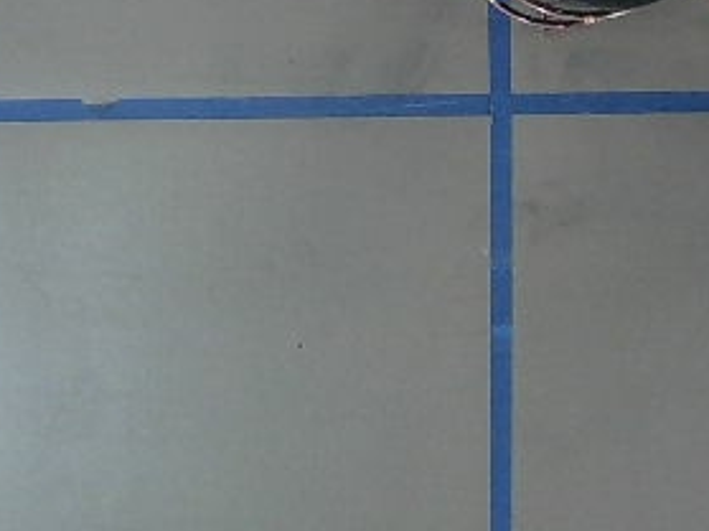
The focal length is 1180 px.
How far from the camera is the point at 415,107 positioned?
531 millimetres

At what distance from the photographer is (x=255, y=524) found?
1.830 feet

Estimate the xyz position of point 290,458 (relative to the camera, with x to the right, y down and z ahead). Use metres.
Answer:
(-0.029, 0.088, 0.553)

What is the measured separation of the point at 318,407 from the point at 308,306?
4.7cm

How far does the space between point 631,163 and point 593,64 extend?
0.048 m

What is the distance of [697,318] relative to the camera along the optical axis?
54.1 centimetres

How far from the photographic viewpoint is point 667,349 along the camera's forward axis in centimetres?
54.3

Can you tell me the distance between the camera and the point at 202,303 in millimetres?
545

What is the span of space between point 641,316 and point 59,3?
30.0 centimetres

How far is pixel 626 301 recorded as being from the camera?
54.1 cm

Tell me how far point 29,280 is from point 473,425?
213mm

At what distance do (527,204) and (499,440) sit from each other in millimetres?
109

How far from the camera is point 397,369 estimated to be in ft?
1.794

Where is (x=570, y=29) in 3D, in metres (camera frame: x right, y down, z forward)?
(0.097, -0.106, 0.521)

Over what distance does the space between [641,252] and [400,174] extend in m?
0.115

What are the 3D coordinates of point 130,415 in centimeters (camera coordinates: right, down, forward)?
(-10.2, 6.8, 55.2)

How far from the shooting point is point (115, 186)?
53.8cm

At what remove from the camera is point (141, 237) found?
1.775ft
